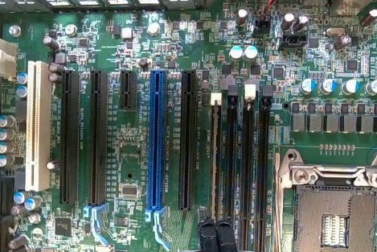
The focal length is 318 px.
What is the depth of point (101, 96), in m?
0.213
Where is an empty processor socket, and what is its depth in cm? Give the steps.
Location: (335, 224)
Opposite edges: (296, 228), (374, 232)
Apparent size = √((374 − 296)² + (232 − 228)²) = 78 px
True size ≈ 4.8 cm
Depth = focal length × true size ÷ apparent size = 318 × 4.8 ÷ 78 = 19.6 cm
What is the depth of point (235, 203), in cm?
20.6
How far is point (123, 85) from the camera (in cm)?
20.7
